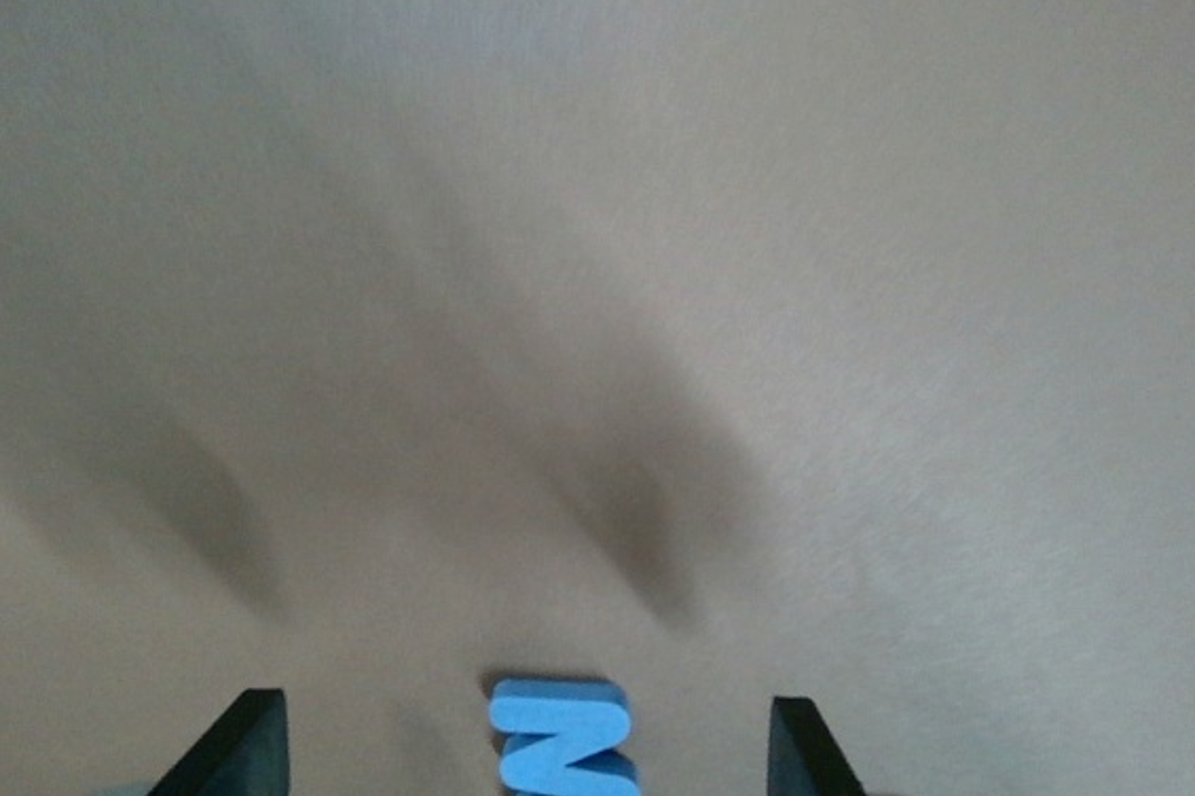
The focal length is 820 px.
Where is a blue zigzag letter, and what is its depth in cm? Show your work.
Position in the image: (563, 771)
Edges: (500, 763), (617, 744)
Size in the image = √((617 - 500)² + (763 - 744)²) = 119 px
Actual size ≈ 2.7 cm
Depth = focal length · actual size / size in the image = 820 · 2.7 / 119 = 18.6 cm
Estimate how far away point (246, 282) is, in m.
0.172
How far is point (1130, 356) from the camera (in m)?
0.170
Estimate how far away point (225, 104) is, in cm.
16.4
